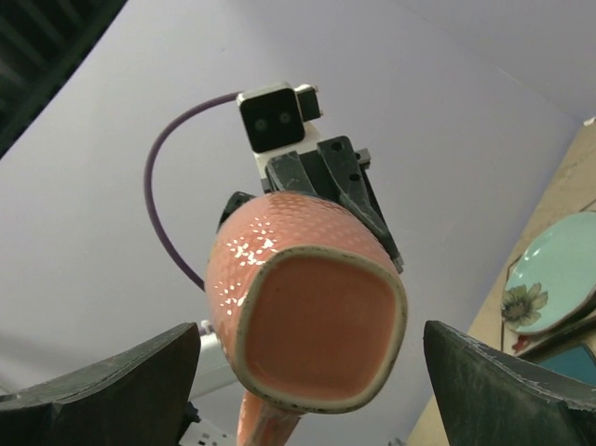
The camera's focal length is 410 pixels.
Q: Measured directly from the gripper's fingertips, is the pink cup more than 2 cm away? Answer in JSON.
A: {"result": true}
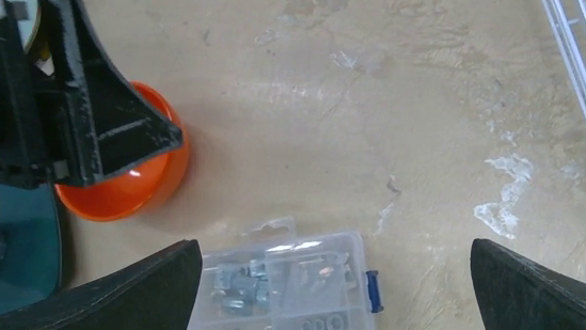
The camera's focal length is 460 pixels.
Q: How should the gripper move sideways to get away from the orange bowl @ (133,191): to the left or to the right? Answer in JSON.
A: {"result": "right"}
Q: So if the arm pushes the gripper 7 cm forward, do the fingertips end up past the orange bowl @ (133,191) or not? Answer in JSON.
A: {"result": false}
